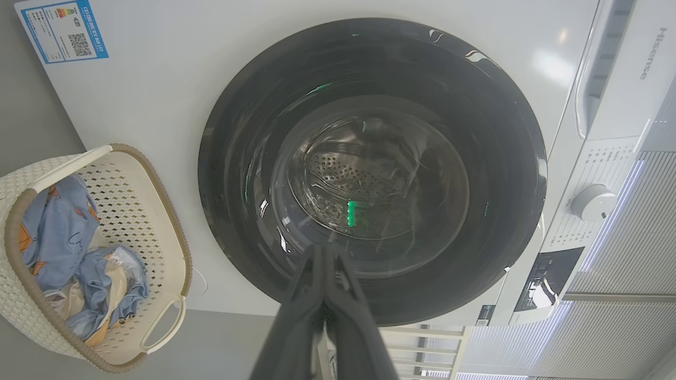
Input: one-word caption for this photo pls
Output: Laundry
Input: Work out how far pixel (x=163, y=213) is from the door at (x=244, y=121). I need it in mm. No need to be exact.
Output: 233
Input: Depth to pixel (x=621, y=59), please. I need it in mm. No need to be exact.
Output: 349
Input: Let me know the depth of the door at (x=244, y=121). I need it in mm. No need to be exact.
Output: 391
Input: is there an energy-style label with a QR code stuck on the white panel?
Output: Yes, in the top left corner
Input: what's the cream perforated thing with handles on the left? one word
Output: Basket
